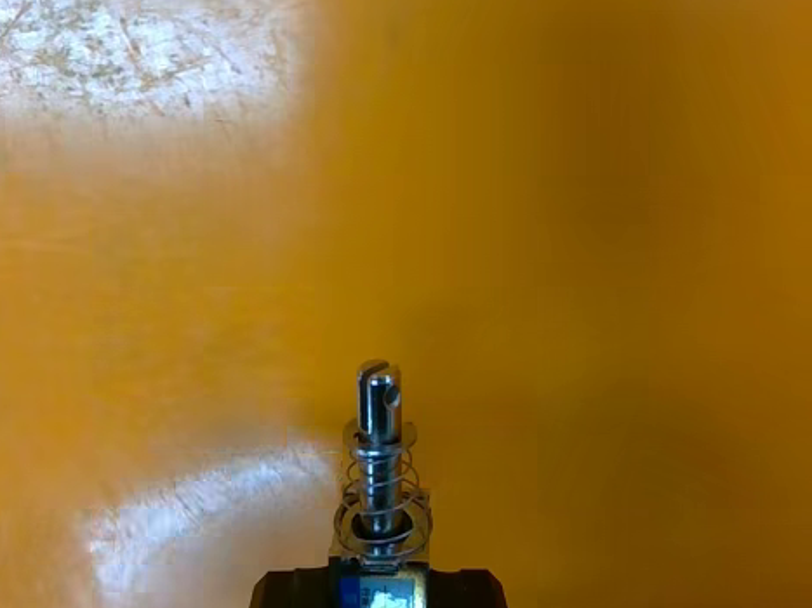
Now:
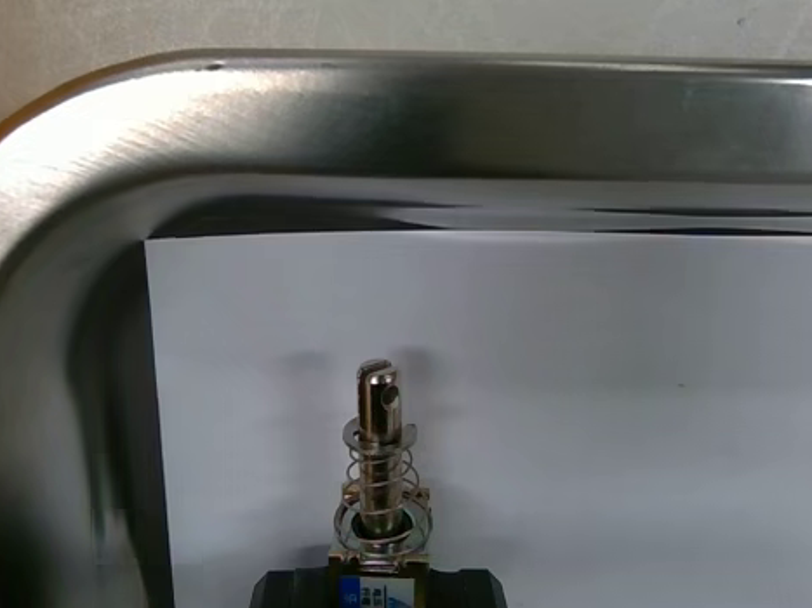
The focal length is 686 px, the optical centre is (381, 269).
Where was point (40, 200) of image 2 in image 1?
out of view
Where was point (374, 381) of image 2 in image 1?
moved
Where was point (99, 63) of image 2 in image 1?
out of view
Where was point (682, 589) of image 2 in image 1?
out of view
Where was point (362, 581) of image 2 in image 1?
moved
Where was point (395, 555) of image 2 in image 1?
moved
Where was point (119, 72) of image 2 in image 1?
out of view
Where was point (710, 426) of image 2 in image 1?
out of view
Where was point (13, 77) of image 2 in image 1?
out of view
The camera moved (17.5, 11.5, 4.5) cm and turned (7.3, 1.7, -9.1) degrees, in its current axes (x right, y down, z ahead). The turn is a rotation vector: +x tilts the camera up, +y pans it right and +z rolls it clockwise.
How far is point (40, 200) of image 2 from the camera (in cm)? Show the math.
Match in image 1: out of view, so can't triangulate
Estimated depth ≈ 6.8 cm
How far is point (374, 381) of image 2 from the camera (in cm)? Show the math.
Match in image 1: it moved, so can't triangulate
Estimated depth ≈ 9.2 cm
